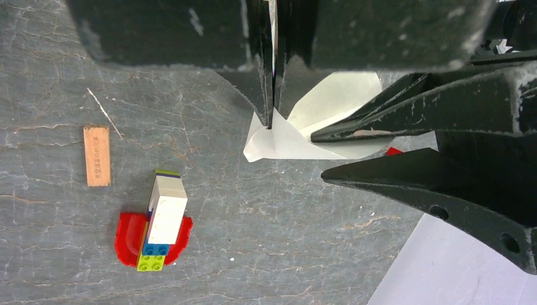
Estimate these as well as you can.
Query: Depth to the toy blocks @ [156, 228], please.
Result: The toy blocks @ [156, 228] sit 12.5in from the camera.
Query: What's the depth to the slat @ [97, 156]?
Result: In this image, the depth of the slat @ [97, 156] is roughly 12.7in.
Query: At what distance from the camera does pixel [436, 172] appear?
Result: Pixel [436, 172] sits 5.8in from the camera.
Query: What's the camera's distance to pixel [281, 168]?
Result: The z-distance from the camera to pixel [281, 168] is 18.1in.
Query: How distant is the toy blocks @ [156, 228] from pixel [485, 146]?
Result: In the real scene, pixel [485, 146] and the toy blocks @ [156, 228] are separated by 12.4in, point to point.
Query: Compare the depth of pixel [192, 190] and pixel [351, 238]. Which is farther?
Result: Between pixel [192, 190] and pixel [351, 238], the more distant from the lens is pixel [351, 238].
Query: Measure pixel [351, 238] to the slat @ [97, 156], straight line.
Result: The slat @ [97, 156] lies at a distance from pixel [351, 238] of about 20.2in.
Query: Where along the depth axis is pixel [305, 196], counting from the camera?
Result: The range from the camera to pixel [305, 196] is 19.8in.
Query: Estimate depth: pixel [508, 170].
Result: The camera depth at pixel [508, 170] is 4.5in.
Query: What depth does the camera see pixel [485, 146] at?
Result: The photo places pixel [485, 146] at a depth of 4.9in.
